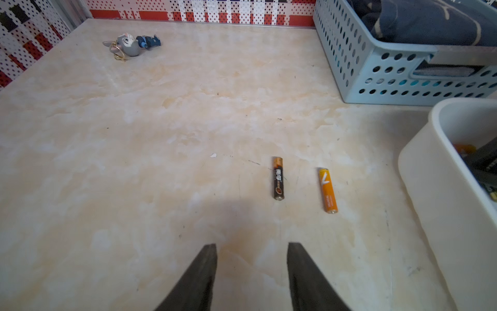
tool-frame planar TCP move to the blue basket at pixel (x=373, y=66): Right 0.144 m; up 0.081 m.
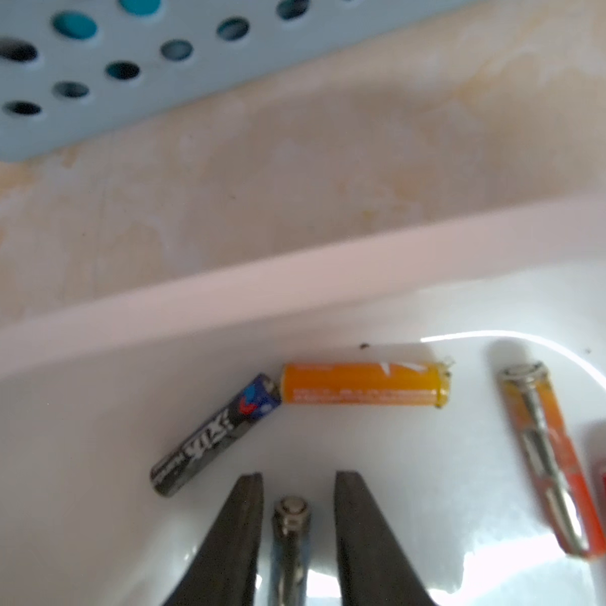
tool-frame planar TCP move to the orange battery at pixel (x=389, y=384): Right 0.024 m; up 0.030 m.
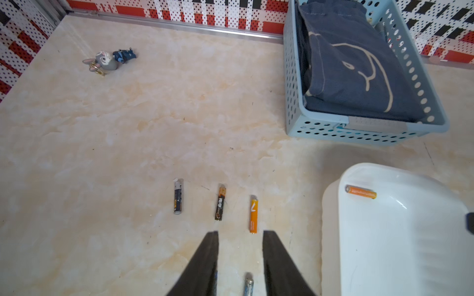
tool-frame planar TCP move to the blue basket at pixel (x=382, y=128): Right 0.191 m; up 0.007 m.
